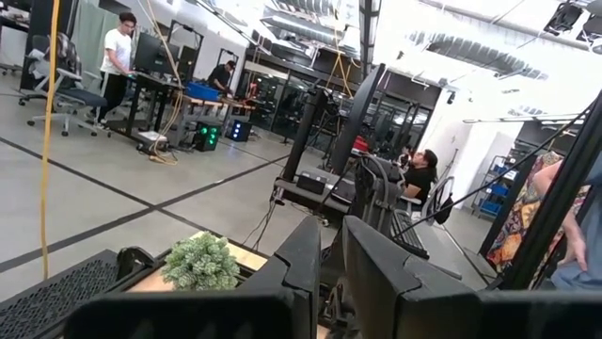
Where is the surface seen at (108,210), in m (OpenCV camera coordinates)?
(-1.547, 0.302, 2.401)

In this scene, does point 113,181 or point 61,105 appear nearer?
point 113,181

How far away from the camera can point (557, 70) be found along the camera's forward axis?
140.72 inches

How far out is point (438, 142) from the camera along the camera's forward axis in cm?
499.2

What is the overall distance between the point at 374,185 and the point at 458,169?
16.499 feet

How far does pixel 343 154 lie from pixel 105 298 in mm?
1246

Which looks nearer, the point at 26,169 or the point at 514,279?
the point at 514,279

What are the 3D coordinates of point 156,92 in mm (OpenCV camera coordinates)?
(-2072, -1124, 4279)

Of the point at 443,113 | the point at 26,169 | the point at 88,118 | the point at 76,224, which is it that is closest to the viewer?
the point at 76,224

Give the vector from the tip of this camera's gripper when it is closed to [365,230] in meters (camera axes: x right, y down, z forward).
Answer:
(0.008, -0.002, -0.019)

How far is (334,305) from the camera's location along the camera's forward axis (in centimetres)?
70.8

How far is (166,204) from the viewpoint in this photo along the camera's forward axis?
110.42 inches

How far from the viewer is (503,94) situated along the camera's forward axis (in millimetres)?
4577

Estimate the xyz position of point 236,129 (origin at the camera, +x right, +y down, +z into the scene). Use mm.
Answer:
(-1234, -793, 5638)

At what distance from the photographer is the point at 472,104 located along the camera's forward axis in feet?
15.683

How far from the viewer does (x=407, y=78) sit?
5.087 meters

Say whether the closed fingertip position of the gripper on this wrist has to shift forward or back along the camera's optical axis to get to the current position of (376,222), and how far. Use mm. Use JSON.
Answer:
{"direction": "forward", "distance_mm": 377}

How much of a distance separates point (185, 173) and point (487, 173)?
445.6 centimetres

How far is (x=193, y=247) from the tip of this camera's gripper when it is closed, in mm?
546

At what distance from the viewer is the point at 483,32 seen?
3552 millimetres

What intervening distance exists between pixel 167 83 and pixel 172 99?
1.153 ft

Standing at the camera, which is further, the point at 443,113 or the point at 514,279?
the point at 443,113

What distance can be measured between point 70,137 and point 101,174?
1.076 m

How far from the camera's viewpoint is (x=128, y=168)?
3287 mm

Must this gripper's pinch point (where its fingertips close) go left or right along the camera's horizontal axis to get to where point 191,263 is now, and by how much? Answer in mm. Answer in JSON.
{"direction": "left", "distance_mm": 220}

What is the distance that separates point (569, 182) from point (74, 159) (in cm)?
375.7

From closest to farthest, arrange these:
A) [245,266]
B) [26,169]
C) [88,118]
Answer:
[245,266]
[26,169]
[88,118]
